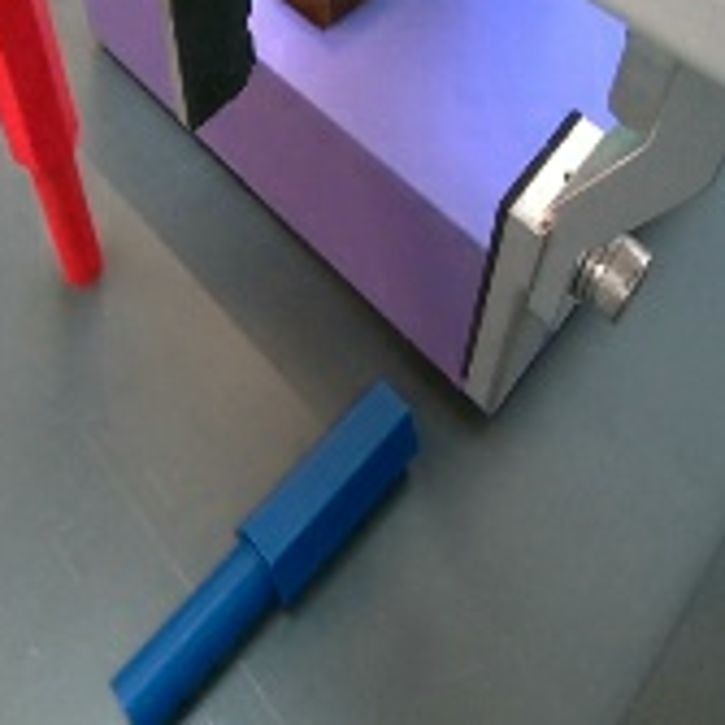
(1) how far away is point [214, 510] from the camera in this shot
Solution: 8.1 inches
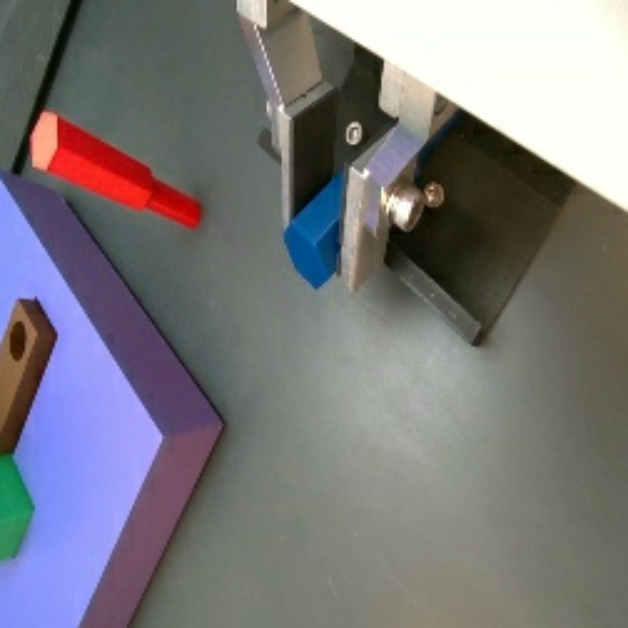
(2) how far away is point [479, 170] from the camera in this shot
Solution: 7.3 inches
